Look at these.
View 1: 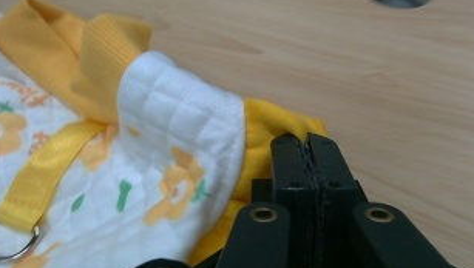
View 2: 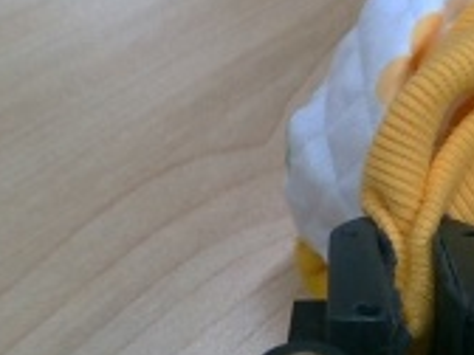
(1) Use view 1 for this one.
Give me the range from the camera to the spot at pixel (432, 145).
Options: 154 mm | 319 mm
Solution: 154 mm
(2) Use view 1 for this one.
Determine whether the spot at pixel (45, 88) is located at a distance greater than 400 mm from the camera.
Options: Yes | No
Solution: No
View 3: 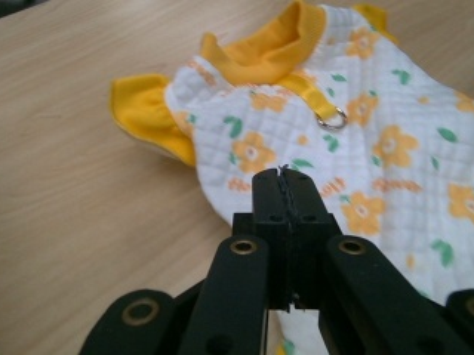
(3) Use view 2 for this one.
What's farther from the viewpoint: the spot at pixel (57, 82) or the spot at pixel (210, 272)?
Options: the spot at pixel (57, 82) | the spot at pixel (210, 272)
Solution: the spot at pixel (57, 82)
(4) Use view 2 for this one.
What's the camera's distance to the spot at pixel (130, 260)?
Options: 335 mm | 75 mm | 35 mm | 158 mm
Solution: 158 mm
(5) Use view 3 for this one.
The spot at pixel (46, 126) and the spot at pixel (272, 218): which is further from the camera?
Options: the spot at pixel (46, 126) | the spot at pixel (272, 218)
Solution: the spot at pixel (46, 126)
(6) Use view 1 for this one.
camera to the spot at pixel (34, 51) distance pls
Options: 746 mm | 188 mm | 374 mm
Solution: 188 mm
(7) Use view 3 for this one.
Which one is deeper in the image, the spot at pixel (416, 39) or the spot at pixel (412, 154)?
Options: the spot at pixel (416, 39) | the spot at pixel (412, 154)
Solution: the spot at pixel (416, 39)
